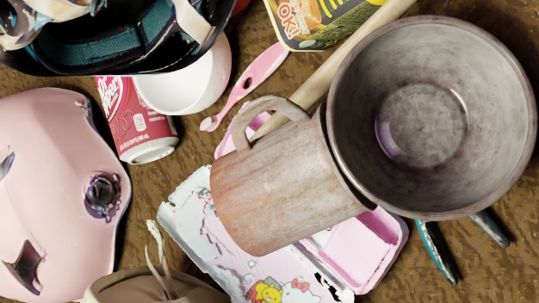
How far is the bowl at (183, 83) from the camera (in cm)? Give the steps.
Opposite edges: (139, 97), (231, 52)
Real size: about 10.1 cm
Apparent size = sqrt((231 - 139)^2 + (97 - 52)^2) = 102 px
Focal length: about 790 px
Depth = focal length * real size / apparent size = 790 * 10.1 / 102 = 78.2 cm
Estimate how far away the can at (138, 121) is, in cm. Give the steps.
Opposite edges: (123, 76), (151, 162)
Real size: about 9.4 cm
Apparent size = sqrt((151 - 123)^2 + (162 - 76)^2) = 90 px
Depth = focal length * real size / apparent size = 790 * 9.4 / 90 = 82.5 cm
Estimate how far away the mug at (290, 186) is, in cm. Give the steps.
Opposite edges: (244, 103), (310, 236)
Real size: about 11.5 cm
Apparent size = sqrt((310 - 244)^2 + (236 - 103)^2) = 148 px
Depth = focal length * real size / apparent size = 790 * 11.5 / 148 = 61.4 cm
